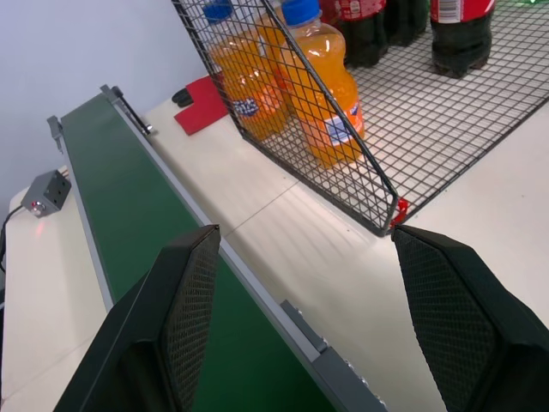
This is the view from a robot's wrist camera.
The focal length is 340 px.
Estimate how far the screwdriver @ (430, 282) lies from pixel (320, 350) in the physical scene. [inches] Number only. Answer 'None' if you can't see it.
None

Find a red light and give the pixel. Answer 'None' if you can't see it.
(33, 203)

